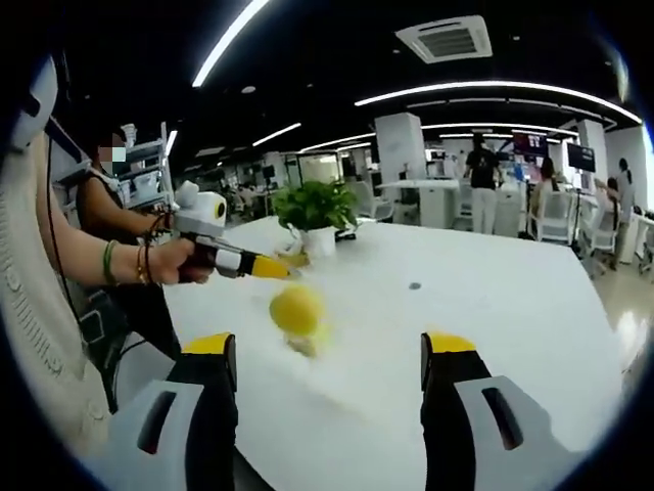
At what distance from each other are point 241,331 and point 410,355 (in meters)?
0.41

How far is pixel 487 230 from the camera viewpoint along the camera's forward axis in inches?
88.56

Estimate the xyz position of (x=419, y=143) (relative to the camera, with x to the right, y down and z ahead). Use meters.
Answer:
(2.439, -2.631, 5.013)

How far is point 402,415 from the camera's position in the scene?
24.4 cm

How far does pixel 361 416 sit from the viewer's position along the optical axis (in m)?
0.26

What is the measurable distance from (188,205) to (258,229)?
1415 millimetres

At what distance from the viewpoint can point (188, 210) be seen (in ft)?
0.82

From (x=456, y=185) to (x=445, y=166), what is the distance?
2511 millimetres

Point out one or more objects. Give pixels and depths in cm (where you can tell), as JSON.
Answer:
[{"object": "potted plant", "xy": [317, 210], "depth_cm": 79.9}, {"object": "ceiling air vent", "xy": [446, 38]}, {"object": "white table", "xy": [491, 307], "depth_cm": 42.3}, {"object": "white pillar", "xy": [401, 148], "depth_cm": 504.8}]

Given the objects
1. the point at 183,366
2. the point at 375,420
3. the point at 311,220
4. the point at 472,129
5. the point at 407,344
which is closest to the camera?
the point at 183,366

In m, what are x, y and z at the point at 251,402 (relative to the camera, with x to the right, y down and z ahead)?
(-0.140, 0.294, 0.296)

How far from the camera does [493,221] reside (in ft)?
7.14

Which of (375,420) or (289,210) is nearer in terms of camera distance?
(375,420)

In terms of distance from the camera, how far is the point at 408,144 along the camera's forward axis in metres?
4.93

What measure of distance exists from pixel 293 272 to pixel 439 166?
19.162 feet

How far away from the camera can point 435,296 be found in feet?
1.75

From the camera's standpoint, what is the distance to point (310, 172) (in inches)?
224.64

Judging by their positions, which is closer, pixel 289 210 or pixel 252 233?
pixel 289 210
